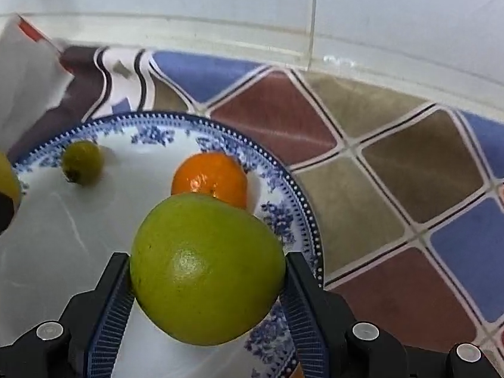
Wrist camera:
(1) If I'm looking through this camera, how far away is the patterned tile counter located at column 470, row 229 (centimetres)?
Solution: 18.2 cm
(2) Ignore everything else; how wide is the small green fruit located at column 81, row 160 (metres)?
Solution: 0.028 m
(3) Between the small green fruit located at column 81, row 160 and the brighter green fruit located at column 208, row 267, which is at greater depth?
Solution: the small green fruit
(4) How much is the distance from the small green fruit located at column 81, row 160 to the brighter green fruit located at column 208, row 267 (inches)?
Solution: 6.0 in
